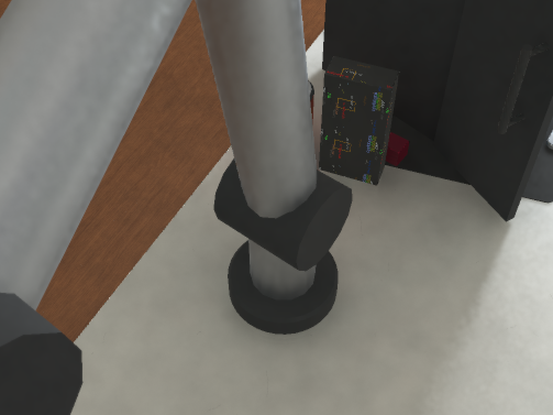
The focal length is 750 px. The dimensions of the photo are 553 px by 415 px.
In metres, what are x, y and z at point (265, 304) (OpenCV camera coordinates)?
(-0.014, 0.117, 0.916)

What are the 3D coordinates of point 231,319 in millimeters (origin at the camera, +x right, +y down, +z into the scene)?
(-56, 139, 943)

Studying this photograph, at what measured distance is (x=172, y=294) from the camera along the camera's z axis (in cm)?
96.6

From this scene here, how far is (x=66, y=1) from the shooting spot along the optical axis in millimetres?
346

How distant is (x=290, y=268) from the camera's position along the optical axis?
2.844 ft

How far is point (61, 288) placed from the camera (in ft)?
6.038

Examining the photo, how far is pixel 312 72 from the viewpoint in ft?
4.037

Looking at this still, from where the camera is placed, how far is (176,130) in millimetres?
2176

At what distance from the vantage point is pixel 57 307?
1.808 m

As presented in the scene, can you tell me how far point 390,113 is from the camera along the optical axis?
39.12 inches

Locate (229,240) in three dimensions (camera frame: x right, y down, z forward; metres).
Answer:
(-0.064, 0.044, 1.018)

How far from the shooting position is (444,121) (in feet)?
3.498
